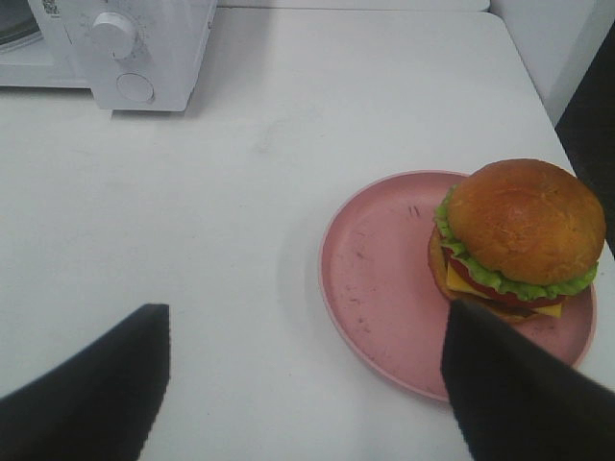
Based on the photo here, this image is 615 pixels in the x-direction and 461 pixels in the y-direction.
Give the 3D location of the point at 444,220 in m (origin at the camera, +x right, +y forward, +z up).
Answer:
(0.102, 0.360, -0.006)

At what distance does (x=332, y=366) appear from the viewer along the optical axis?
1.171ft

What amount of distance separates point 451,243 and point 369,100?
256 mm

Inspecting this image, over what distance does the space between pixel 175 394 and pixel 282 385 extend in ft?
0.249

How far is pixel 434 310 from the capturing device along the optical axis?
381 mm

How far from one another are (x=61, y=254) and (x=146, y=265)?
75 millimetres

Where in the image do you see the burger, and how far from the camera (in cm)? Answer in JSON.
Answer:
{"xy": [514, 241], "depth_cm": 29.8}

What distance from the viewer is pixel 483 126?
527 millimetres

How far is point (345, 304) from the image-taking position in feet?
1.255

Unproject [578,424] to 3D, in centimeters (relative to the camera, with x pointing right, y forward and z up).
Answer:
(3.8, 6.9, -3.0)

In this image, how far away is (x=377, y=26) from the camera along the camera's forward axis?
0.651m

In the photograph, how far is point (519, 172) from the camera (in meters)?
0.313

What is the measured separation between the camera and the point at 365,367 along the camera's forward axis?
0.357m

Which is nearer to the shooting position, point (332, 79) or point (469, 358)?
point (469, 358)

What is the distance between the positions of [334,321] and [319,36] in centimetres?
41.9

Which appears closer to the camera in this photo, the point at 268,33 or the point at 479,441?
the point at 479,441

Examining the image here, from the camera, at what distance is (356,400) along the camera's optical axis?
34.2 cm

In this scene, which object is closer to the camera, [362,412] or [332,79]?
[362,412]
